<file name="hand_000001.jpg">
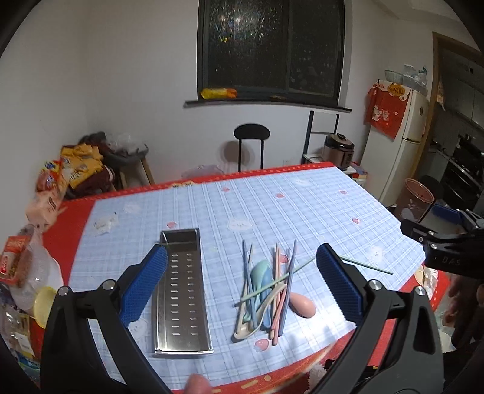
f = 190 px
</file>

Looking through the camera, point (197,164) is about 1.422 meters away.
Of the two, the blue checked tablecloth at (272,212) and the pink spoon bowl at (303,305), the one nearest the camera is the pink spoon bowl.
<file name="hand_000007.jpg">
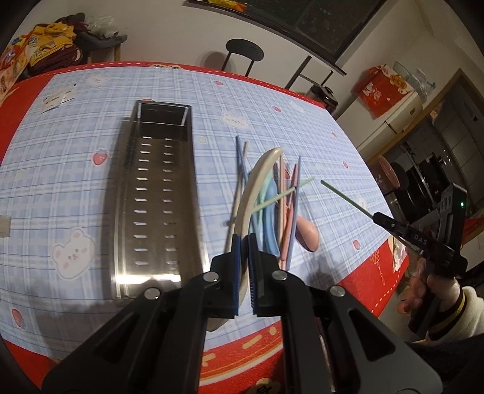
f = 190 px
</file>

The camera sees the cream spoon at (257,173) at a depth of 0.128 meters.
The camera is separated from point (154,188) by 0.227 meters.
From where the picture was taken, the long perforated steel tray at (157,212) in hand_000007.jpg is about 0.215 meters away.
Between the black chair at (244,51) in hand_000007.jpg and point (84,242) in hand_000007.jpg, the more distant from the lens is the black chair at (244,51) in hand_000007.jpg.
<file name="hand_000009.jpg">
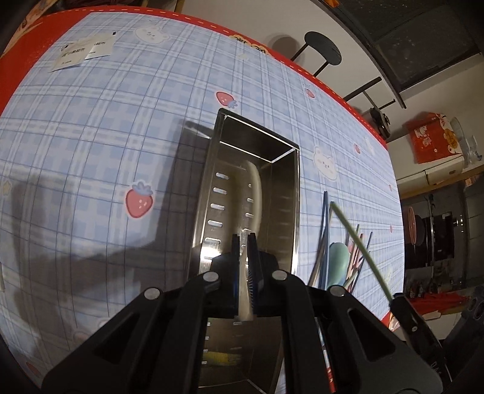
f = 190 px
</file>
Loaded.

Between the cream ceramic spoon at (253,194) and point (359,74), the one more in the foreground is the cream ceramic spoon at (253,194).
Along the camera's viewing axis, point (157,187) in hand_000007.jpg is 0.230 meters out.
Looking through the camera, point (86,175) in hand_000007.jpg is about 0.187 meters away.
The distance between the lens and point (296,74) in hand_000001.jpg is 1.355 meters.
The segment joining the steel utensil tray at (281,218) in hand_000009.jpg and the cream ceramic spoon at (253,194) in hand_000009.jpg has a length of 0.039 meters.
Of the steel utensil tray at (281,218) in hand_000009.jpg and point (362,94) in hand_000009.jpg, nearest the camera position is the steel utensil tray at (281,218) in hand_000009.jpg.
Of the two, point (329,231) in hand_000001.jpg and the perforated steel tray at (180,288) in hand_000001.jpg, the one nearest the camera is the perforated steel tray at (180,288) in hand_000001.jpg.
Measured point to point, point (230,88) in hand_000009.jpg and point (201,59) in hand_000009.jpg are 0.067 meters apart.
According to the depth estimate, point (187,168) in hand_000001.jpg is 1.410 meters from the camera.
